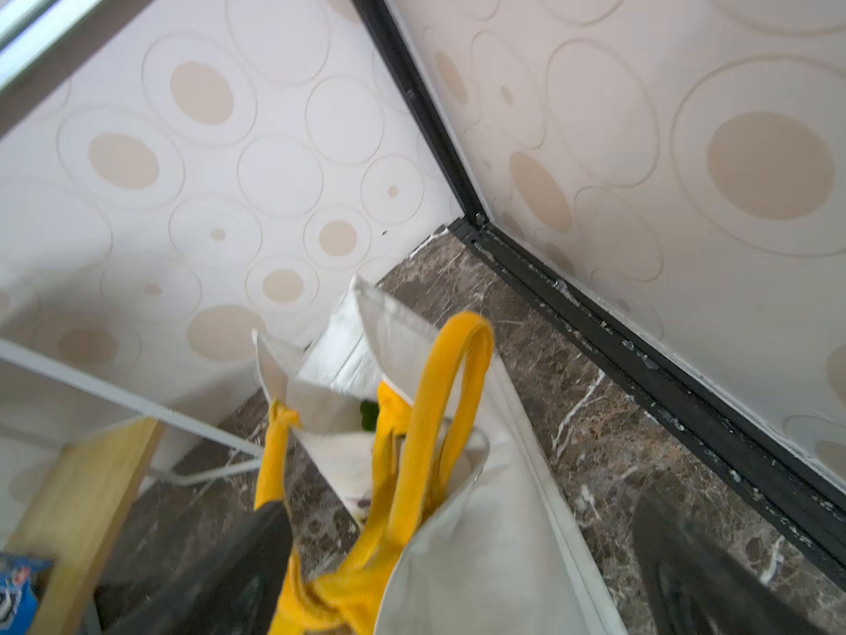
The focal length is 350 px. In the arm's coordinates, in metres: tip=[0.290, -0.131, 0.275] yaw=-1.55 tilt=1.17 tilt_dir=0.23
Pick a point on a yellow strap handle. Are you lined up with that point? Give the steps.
Yellow strap handle: pixel (342, 598)
Spot straight below the gripper: (606, 573)
Error right in the image ~ -0.080 m
Error up in the image ~ -0.015 m
Image right, in the arm's axes = (cos(yaw), sin(yaw)) = (cos(-1.55), sin(-1.55)) = (0.021, -1.000)
Image up, in the arm's axes = (-sin(yaw), cos(yaw)) = (1.000, 0.021)
Move = error right * image right + error up * image up = -0.080 * (0.021, -1.000) + (-0.015) * (1.000, 0.021) = (-0.017, 0.080) m
Goal = tip + move = (0.290, -0.131) + (-0.017, 0.080) = (0.273, -0.051) m
Length of the move = sqrt((-0.017)**2 + 0.080**2) = 0.082 m
Lined up (within 0.02 m)? 0.082 >= 0.02, so no
